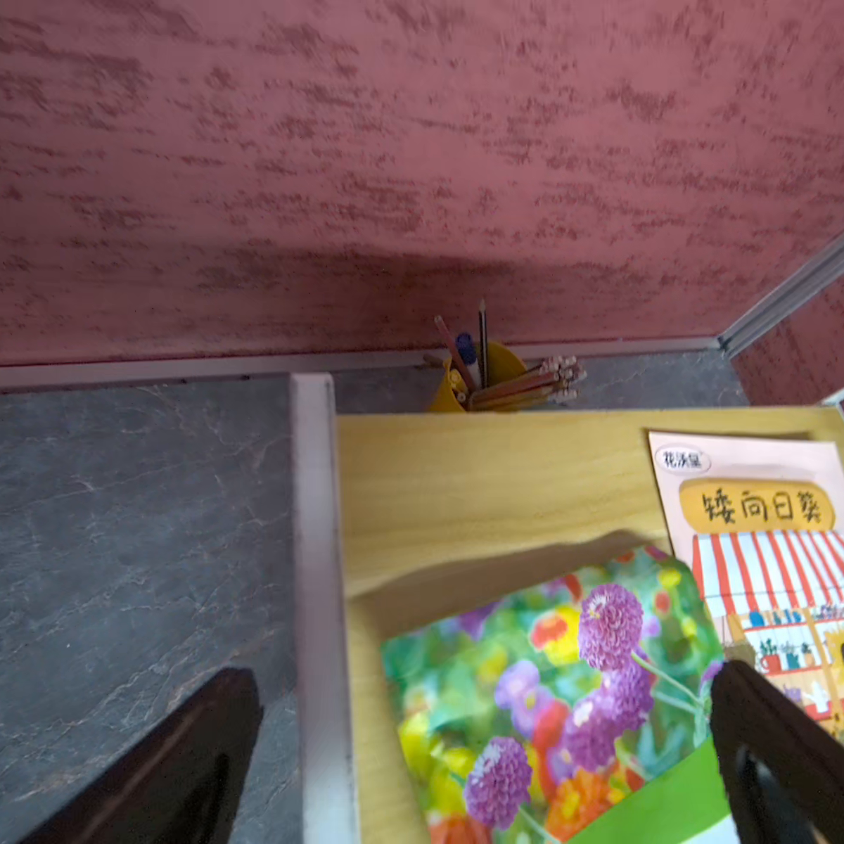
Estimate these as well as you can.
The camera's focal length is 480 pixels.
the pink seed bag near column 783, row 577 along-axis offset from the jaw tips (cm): 8.7
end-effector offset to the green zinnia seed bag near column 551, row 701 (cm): right: 2.1, down: 5.0, forward: 3.1
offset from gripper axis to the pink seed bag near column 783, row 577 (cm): right: 12.7, down: 5.8
